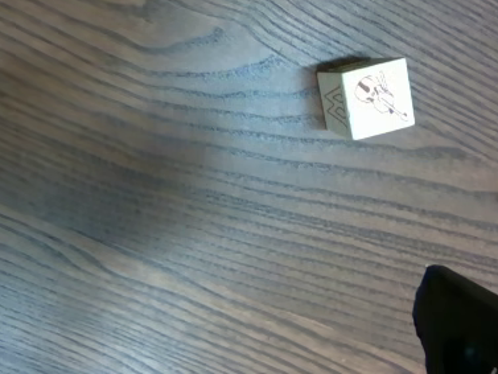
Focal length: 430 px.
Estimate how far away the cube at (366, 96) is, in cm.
19.2
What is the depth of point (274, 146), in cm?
21.9
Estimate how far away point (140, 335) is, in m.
0.228
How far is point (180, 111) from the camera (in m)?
0.212
